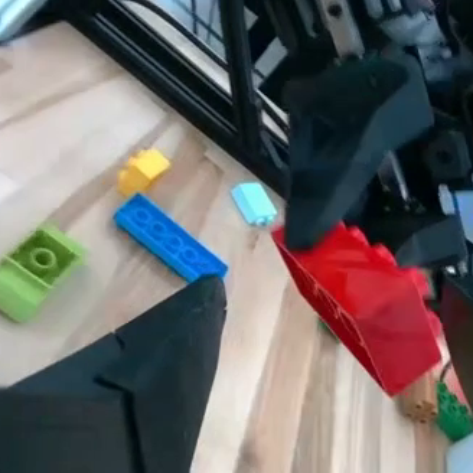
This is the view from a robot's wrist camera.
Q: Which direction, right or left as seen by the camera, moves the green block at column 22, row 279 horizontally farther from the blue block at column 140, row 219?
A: Left
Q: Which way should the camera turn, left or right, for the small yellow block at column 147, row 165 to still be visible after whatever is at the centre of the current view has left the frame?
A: Left
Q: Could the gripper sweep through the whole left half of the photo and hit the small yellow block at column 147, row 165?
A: Yes
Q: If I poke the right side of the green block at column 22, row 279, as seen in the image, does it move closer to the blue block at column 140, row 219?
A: No
